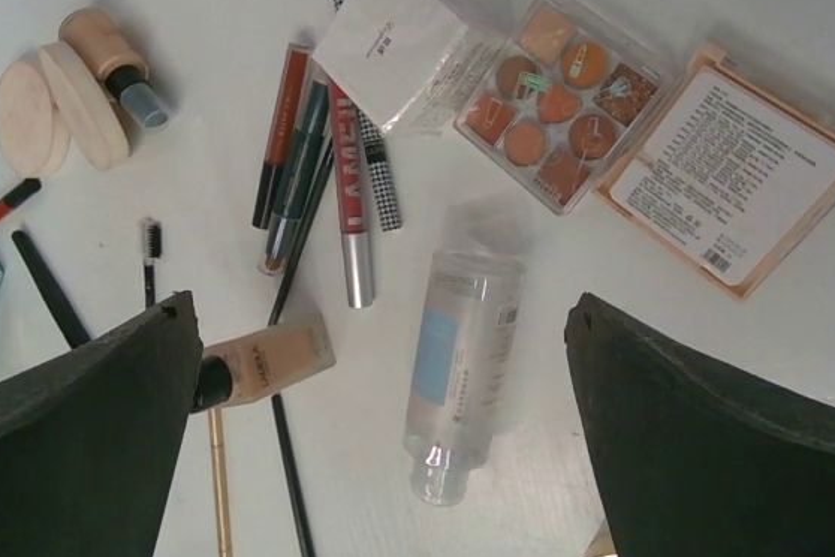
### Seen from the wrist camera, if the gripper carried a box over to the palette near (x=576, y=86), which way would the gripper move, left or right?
Right.

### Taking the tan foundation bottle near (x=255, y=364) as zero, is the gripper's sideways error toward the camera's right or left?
Right.

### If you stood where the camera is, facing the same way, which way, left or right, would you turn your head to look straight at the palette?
Right.

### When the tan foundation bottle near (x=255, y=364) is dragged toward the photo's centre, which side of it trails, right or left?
Left.

